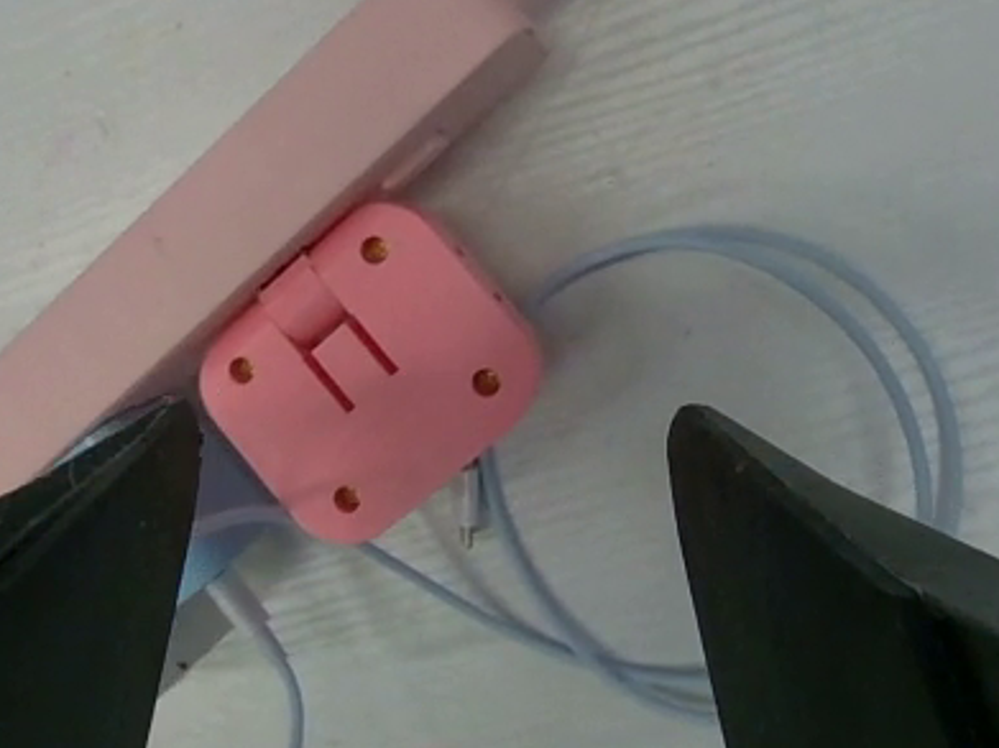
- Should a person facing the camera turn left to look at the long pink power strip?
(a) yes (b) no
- (b) no
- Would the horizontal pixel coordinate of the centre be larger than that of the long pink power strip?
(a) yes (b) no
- (a) yes
